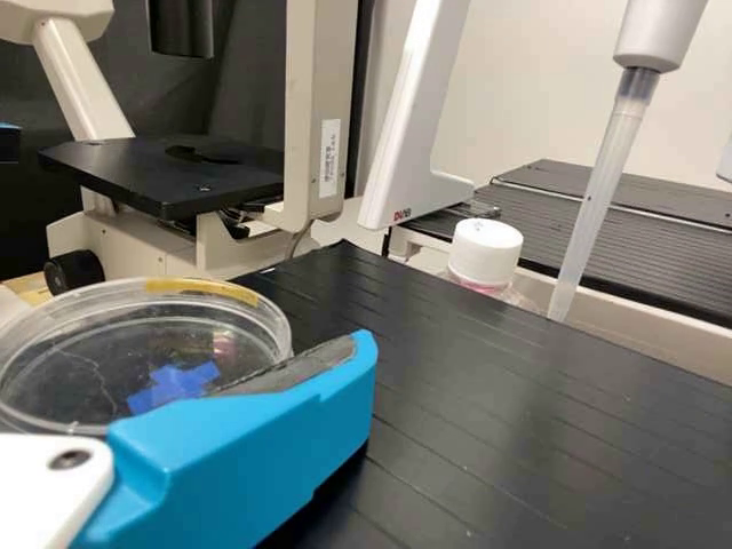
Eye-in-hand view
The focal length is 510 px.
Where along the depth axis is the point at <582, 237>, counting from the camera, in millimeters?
272
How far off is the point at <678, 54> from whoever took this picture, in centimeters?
23.6
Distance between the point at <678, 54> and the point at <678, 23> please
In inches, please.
0.5
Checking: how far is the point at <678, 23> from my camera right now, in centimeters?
23.2
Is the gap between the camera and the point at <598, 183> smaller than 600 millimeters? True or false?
True.
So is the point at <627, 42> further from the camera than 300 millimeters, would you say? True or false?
False.
